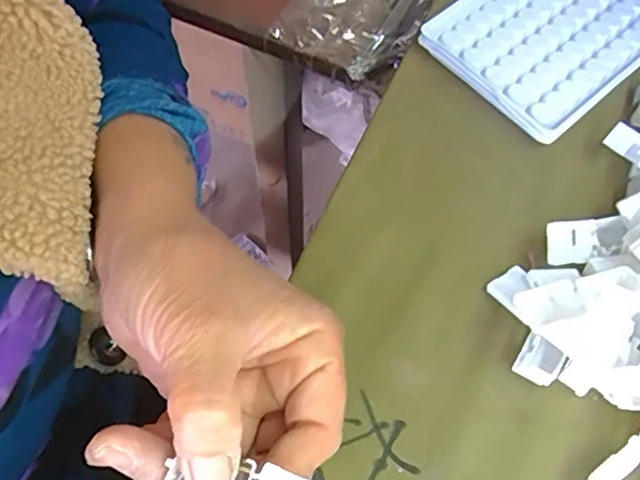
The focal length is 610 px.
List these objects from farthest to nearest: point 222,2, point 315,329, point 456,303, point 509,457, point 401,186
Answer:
point 222,2
point 401,186
point 456,303
point 509,457
point 315,329

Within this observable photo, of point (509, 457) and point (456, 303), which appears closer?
point (509, 457)

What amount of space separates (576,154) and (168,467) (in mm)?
245

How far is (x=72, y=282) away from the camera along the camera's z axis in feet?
0.802

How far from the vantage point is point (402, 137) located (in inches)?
12.71

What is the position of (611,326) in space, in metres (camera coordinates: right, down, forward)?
(0.121, 0.036, 0.249)

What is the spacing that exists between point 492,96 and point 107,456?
254 mm

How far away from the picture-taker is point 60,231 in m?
0.235

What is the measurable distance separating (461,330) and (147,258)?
141mm

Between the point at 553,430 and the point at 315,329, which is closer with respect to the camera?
the point at 315,329

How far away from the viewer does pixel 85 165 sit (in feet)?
0.840

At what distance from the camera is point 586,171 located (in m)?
0.310

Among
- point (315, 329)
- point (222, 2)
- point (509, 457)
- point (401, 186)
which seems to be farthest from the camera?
point (222, 2)

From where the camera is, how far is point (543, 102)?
32.3 cm

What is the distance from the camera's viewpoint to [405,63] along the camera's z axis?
1.134ft

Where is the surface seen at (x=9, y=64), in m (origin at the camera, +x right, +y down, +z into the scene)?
(-0.117, -0.065, 0.243)

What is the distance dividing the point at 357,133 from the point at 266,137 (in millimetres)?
453

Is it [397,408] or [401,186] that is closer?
[397,408]

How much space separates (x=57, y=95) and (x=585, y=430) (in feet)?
0.854

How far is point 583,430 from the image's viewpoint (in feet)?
0.830

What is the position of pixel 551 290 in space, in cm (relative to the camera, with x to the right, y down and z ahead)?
(9.9, 2.2, 25.9)

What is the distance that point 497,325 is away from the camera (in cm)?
27.3

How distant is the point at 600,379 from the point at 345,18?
0.918 ft
